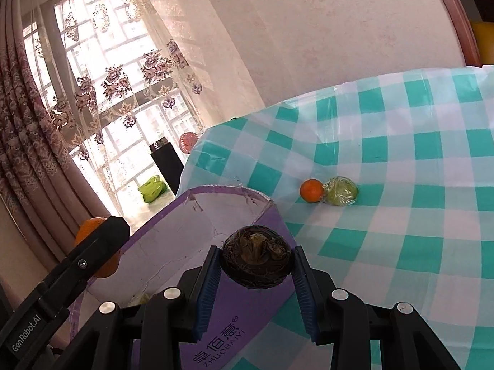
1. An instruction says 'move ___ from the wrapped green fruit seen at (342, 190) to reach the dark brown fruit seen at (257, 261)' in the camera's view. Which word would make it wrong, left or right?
right
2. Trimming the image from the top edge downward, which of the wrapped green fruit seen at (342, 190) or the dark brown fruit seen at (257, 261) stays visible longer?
the dark brown fruit
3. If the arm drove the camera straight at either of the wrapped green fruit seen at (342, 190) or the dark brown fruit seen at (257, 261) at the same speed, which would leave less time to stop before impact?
the dark brown fruit
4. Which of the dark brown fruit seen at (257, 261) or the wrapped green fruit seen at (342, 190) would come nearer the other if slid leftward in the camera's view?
the wrapped green fruit
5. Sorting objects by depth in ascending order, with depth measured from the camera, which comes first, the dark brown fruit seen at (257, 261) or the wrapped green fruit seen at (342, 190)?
the dark brown fruit
